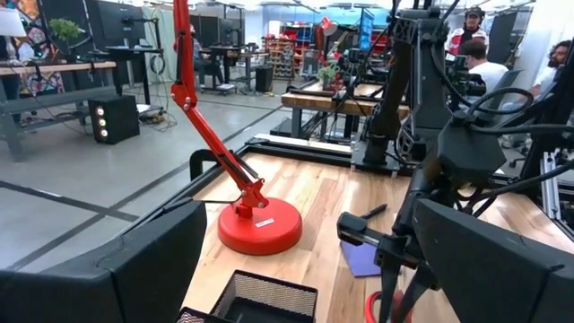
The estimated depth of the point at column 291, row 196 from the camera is 25.3 inches.
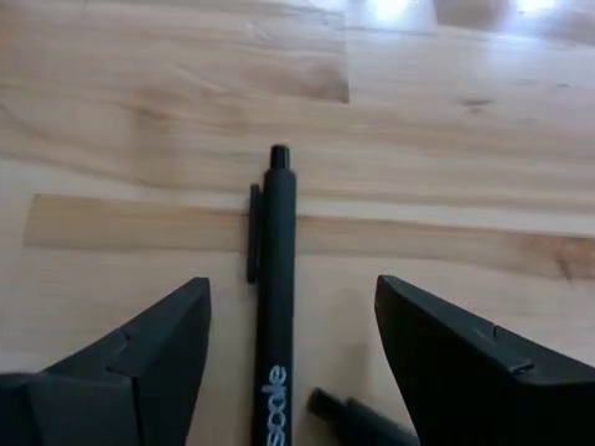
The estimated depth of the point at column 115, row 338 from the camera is 2.7 inches.
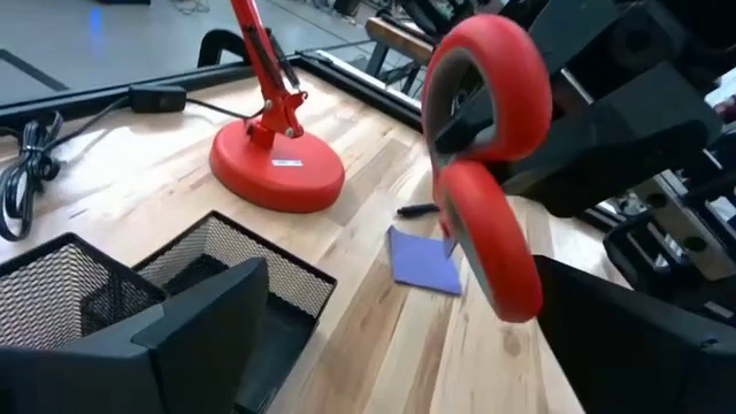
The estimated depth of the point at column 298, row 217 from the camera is 15.1 inches.
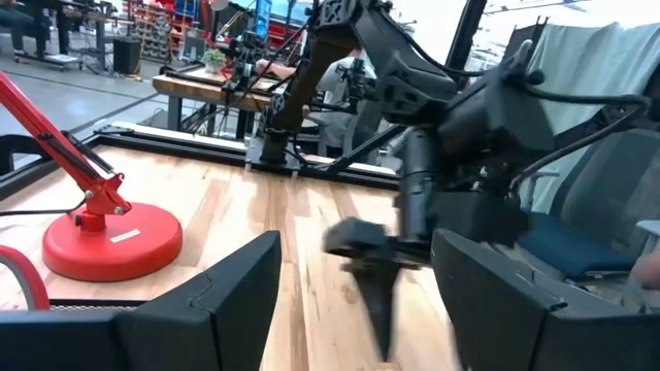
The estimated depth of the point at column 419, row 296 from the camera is 18.7 inches.
